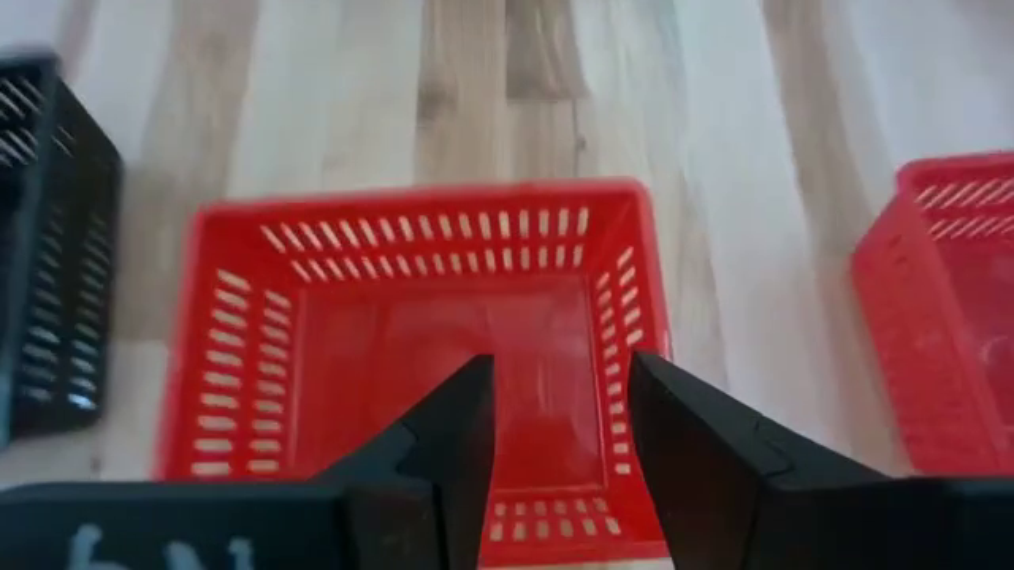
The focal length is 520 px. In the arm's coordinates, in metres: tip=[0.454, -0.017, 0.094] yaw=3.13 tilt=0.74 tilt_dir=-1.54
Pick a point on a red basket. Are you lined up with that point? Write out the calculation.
Red basket: at (357, 290)
Where the gripper would land if lowered straight down: (551, 433)
Gap right in the picture ≈ -0.082 m
Gap up in the picture ≈ 0.059 m
Picture right, in the arm's axes = (cos(yaw), sin(yaw)) = (cos(3.13), sin(3.13)) = (-1.000, 0.012)
Picture up, in the arm's axes = (-sin(yaw), cos(yaw)) = (-0.012, -1.000)
Move = gap right · picture right + gap up · picture up = -0.082 · (-1.000, 0.012) + 0.059 · (-0.012, -1.000) = (0.081, -0.060) m
Goal = tip + move = (0.454, -0.017) + (0.081, -0.060) = (0.535, -0.077) m
Distance to move = √(0.081² + (-0.060)²) = 0.101 m
Lined up (within 0.02 m)? 0.101 ≥ 0.02, so no
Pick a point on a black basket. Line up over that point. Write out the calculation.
Black basket: at (60, 167)
Where the gripper would land if lowered straight down: (551, 433)
Gap right in the picture ≈ -0.189 m
Gap up in the picture ≈ 0.095 m
Picture right, in the arm's axes = (cos(yaw), sin(yaw)) = (cos(3.13), sin(3.13)) = (-1.000, 0.012)
Picture up, in the arm's axes = (-sin(yaw), cos(yaw)) = (-0.012, -1.000)
Move = gap right · picture right + gap up · picture up = -0.189 · (-1.000, 0.012) + 0.095 · (-0.012, -1.000) = (0.188, -0.097) m
Goal = tip + move = (0.454, -0.017) + (0.188, -0.097) = (0.642, -0.114) m
Distance to move = √(0.188² + (-0.097)²) = 0.212 m
Lined up already (within 0.02 m)? 0.212 ≥ 0.02, so no
